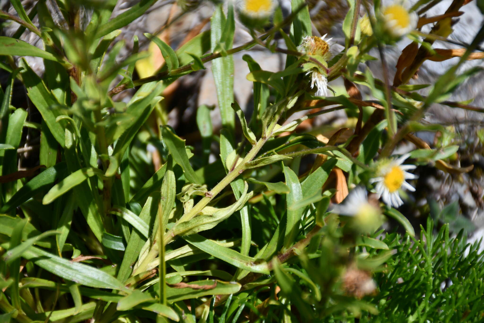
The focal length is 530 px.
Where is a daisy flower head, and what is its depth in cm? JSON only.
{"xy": [321, 54], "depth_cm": 16.9}
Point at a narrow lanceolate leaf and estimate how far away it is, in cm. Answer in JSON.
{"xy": [222, 70], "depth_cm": 19.8}
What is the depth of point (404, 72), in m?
0.199
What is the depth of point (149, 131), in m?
0.226
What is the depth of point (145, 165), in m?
0.220
